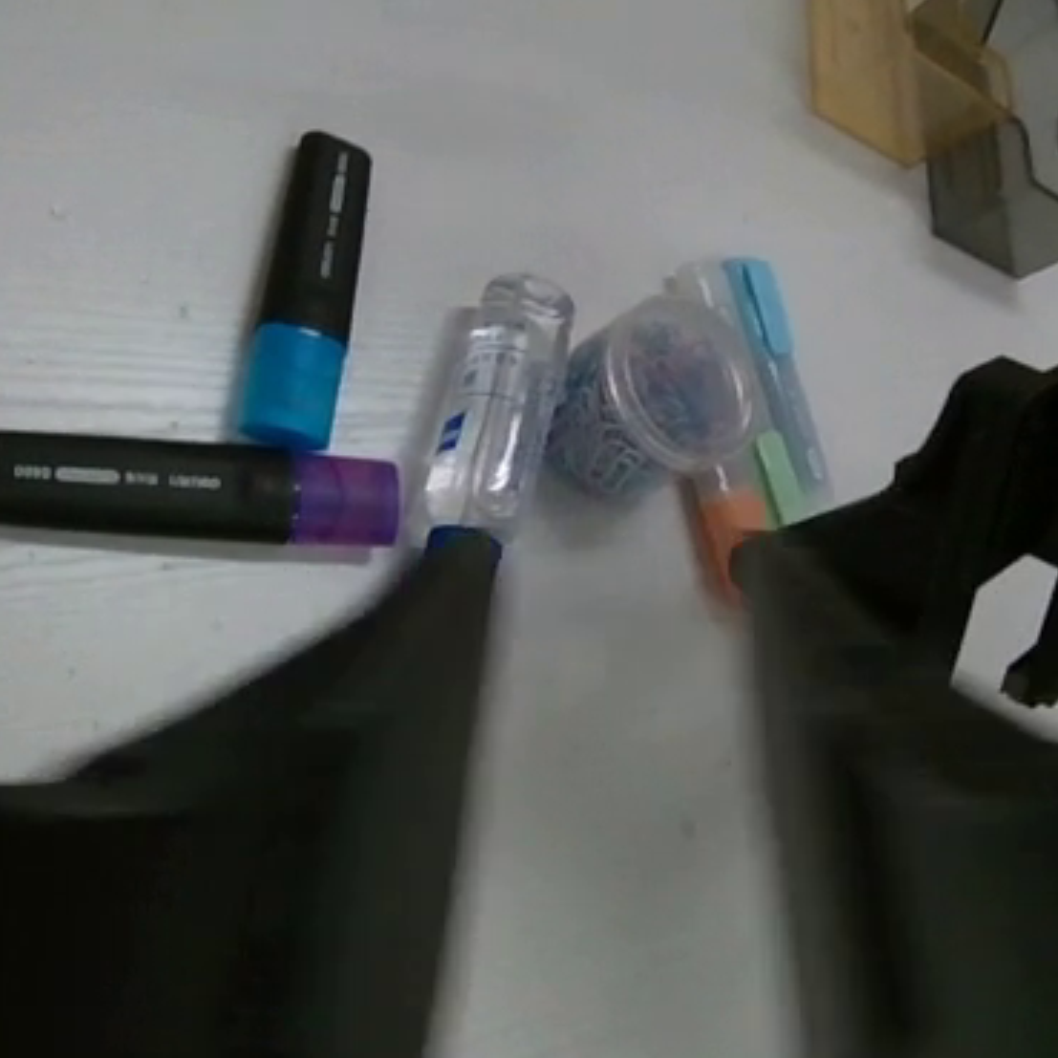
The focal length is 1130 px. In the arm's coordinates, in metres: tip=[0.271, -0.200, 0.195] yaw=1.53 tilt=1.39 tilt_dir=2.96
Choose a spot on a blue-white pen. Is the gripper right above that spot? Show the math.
Blue-white pen: at (755, 282)
Going straight down, the gripper lands at: (188, 746)
Offset right in the picture ≈ 0.184 m
Offset up in the picture ≈ 0.201 m
Picture right, in the arm's axes = (cos(yaw), sin(yaw)) = (cos(1.53), sin(1.53)) = (0.041, 0.999)
Picture up, in the arm's axes = (-sin(yaw), cos(yaw)) = (-0.999, 0.041)
Move = offset right · picture right + offset up · picture up = 0.184 · (0.041, 0.999) + 0.201 · (-0.999, 0.041) = (-0.193, 0.192) m
New position = tip + move = (0.271, -0.200) + (-0.193, 0.192) = (0.078, -0.008) m
Distance to move = √((-0.193)² + 0.192²) = 0.272 m
Lined up (within 0.02 m)? 0.272 ≥ 0.02, so no
